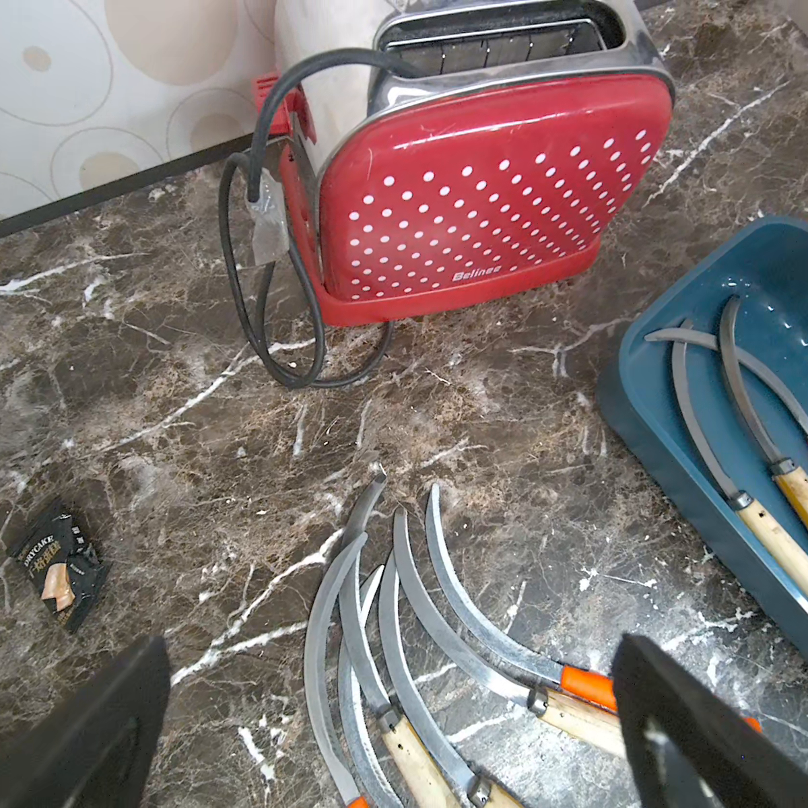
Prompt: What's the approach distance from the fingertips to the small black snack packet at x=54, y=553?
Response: It's 183 millimeters.

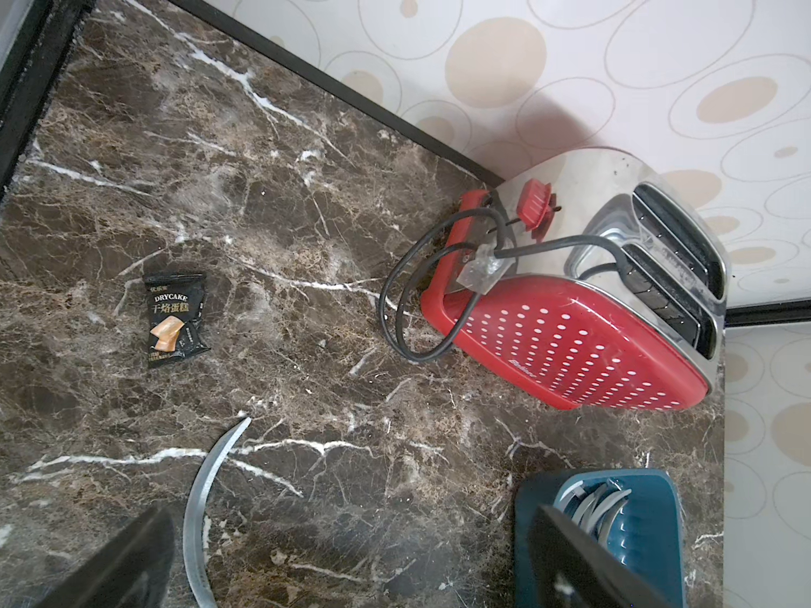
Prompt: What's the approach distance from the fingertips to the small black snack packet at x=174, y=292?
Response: It's 239 millimeters.

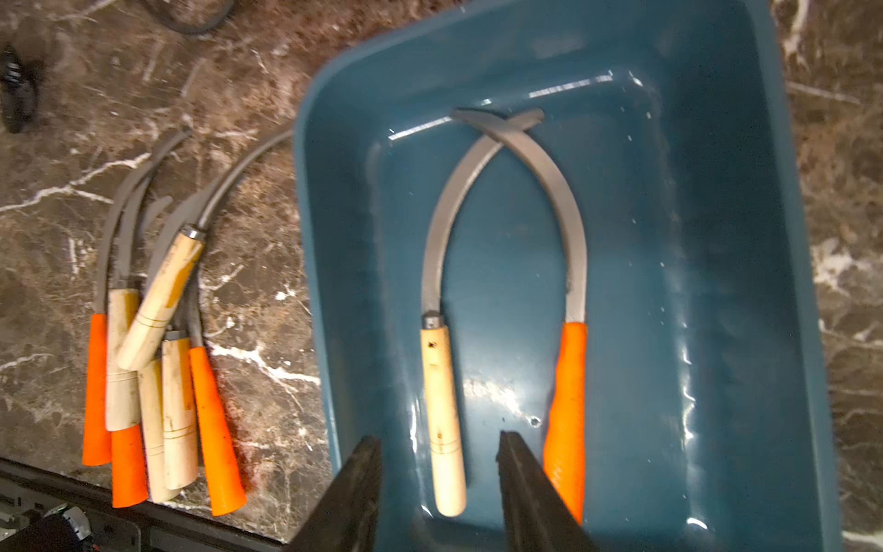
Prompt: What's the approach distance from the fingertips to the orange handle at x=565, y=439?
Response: It's 78 millimeters.

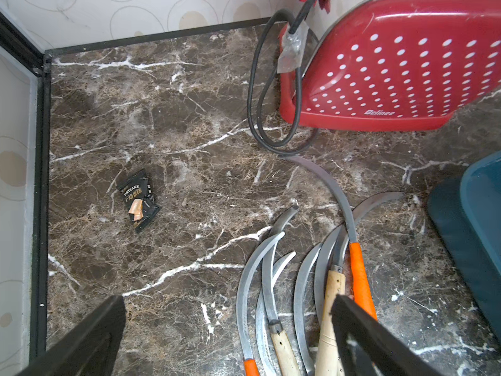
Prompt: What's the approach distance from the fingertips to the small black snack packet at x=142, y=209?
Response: It's 204 millimeters.

